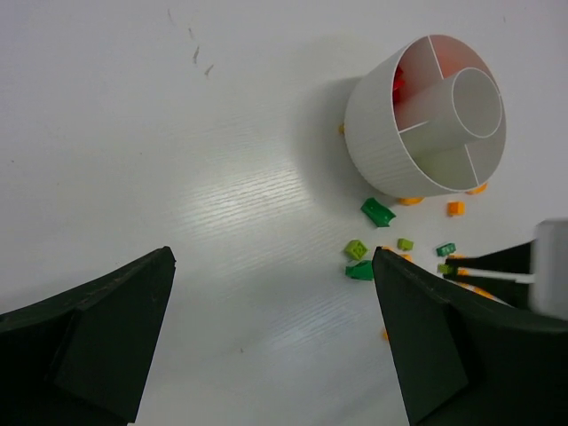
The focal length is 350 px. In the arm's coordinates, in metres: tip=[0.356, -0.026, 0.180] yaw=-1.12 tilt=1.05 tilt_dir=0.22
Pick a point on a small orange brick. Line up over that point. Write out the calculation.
Small orange brick: pixel (456, 208)
Where the gripper would land: (205, 259)
Gap right in the image ≈ 0.302 m
Gap up in the image ≈ 0.062 m
Image right, in the arm's axes = (cos(yaw), sin(yaw)) = (cos(-1.12), sin(-1.12)) = (0.436, -0.900)
Image up, in the arm's axes = (-sin(yaw), cos(yaw)) = (0.900, 0.436)
Move = gap right * image right + gap up * image up = 0.302 * (0.436, -0.900) + 0.062 * (0.900, 0.436) = (0.187, -0.245) m
Goal = tip + move = (0.356, -0.026) + (0.187, -0.245) = (0.543, -0.271) m
Length of the move = sqrt(0.187^2 + (-0.245)^2) = 0.308 m
Lined up already (within 0.02 m)? 0.308 >= 0.02, so no
